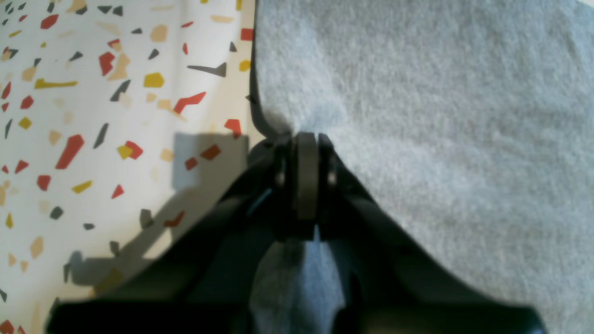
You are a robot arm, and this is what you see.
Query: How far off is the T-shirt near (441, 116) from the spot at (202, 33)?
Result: around 15.4 centimetres
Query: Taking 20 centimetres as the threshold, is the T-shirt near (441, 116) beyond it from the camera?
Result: no
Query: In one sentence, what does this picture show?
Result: It shows a black gripper at the edge of a grey cloth on a speckled, terrazzo-patterned surface.
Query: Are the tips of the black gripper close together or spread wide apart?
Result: The tips are close together.
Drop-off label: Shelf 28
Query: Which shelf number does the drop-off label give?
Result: The label gives shelf 28.
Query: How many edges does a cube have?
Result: A cube has 12 edges.
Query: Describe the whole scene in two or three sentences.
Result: A piece of heather-grey fabric lies over a white surface speckled with red, yellow, tan and dark chips. A black gripper reaches in from the bottom of the view, with its tips at the edge of the fabric. The gripper casts a shadow on the speckled surface.
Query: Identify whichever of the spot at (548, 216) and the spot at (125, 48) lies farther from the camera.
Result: the spot at (125, 48)
